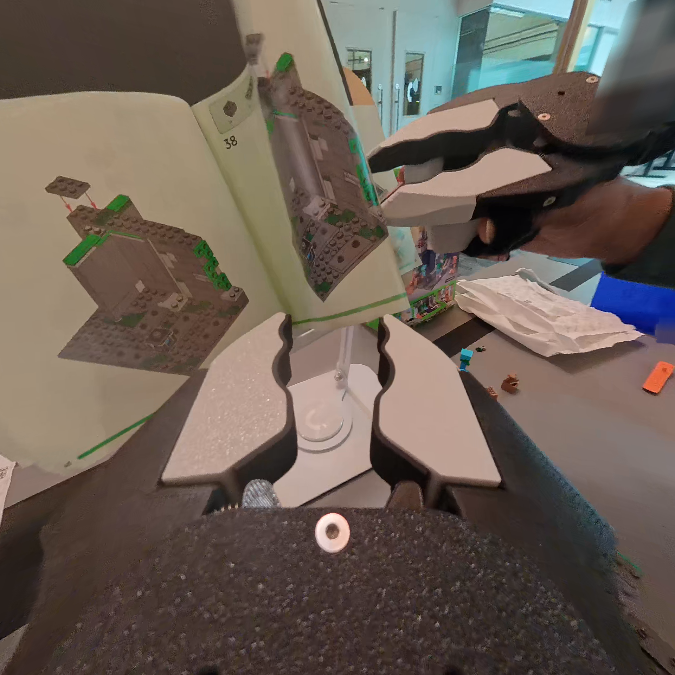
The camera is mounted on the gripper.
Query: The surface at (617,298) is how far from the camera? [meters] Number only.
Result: 0.501
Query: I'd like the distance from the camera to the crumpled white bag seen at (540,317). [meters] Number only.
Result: 0.467
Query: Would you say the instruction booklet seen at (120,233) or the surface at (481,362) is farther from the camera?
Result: surface at (481,362)
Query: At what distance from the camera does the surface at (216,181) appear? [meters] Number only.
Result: 0.201
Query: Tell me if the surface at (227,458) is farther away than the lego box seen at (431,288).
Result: nope
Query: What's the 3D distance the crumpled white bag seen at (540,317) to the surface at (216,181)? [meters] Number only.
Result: 0.504
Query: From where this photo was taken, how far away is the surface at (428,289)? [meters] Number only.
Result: 0.524
